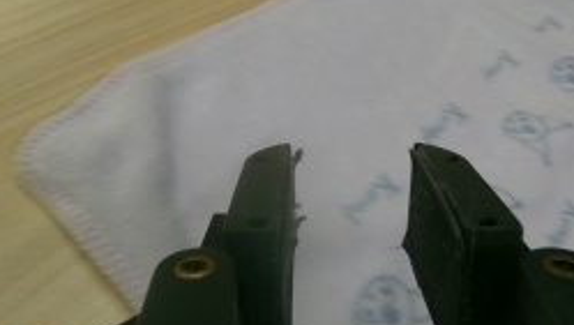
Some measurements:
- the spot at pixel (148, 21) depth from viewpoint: 18 centimeters
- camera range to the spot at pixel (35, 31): 16 centimeters
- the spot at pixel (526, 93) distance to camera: 22 centimeters
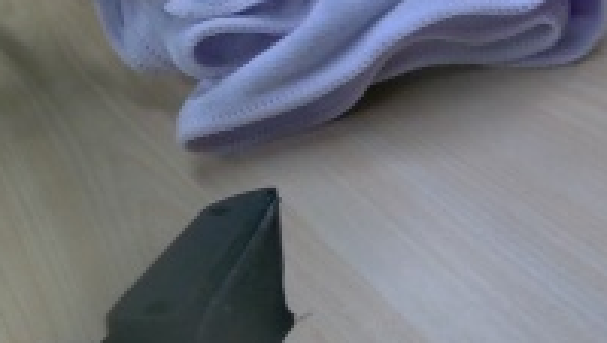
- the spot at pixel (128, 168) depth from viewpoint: 29 centimeters
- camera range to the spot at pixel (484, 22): 21 centimeters
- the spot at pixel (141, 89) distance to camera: 32 centimeters
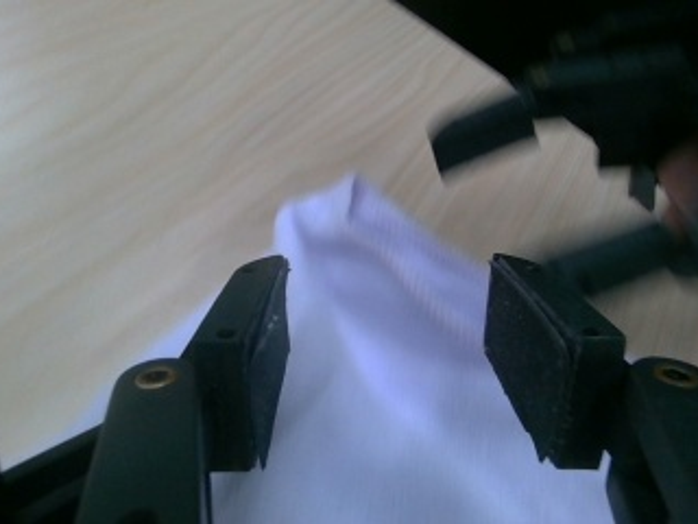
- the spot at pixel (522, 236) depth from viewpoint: 28 centimeters
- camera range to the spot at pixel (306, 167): 25 centimeters
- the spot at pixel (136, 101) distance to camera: 24 centimeters
